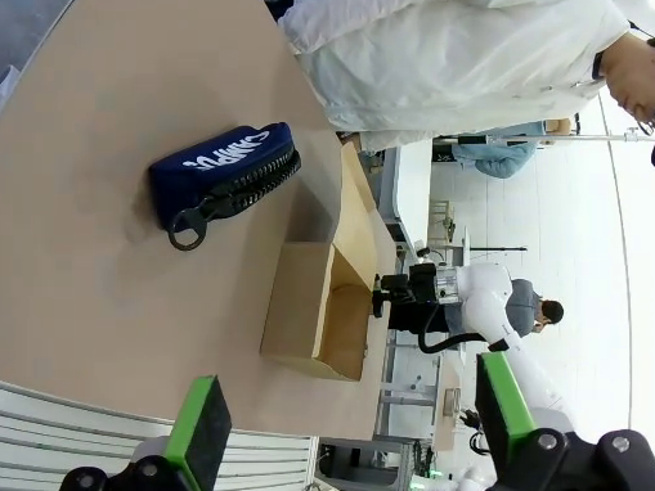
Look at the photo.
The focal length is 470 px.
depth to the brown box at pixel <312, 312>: 67.6 cm
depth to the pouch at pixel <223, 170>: 44.4 cm
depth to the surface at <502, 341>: 97.4 cm
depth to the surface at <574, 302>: 404.6 cm
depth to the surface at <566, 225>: 435.2 cm
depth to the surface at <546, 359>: 396.0 cm
